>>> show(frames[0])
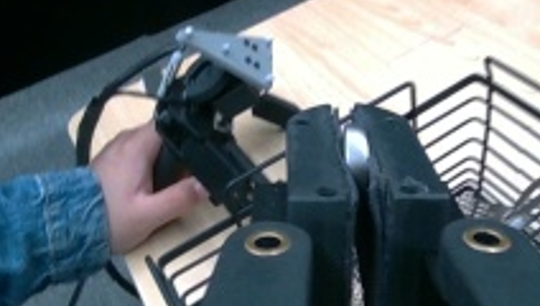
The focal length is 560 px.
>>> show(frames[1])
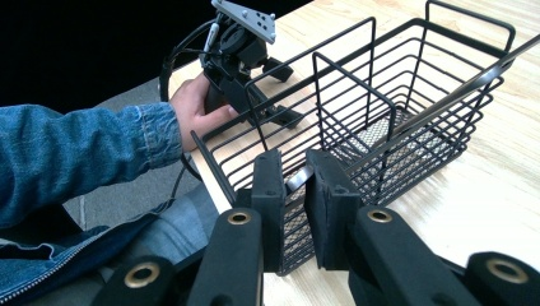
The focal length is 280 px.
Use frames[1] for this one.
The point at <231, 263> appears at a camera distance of 5.4cm.
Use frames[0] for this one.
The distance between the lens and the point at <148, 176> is 41.1cm.
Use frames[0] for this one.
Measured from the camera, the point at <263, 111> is 46.4cm away.
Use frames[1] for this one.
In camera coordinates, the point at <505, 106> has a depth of 30.3cm.
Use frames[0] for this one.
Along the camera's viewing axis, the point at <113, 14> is 146.0cm out.
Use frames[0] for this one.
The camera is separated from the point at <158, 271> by 24.5cm.
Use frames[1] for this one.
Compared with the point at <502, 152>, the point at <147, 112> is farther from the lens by 5.2cm.
